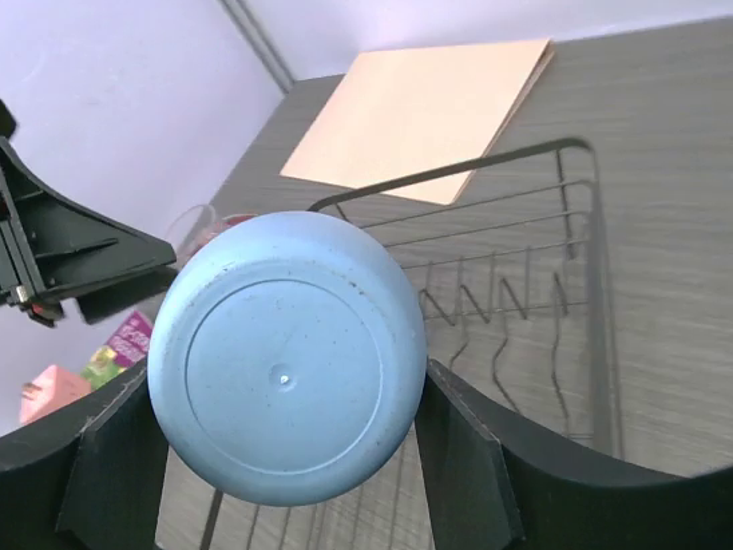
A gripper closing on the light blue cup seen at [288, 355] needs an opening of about 5.5 centimeters.
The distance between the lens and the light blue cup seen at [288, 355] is 10.3 centimeters.
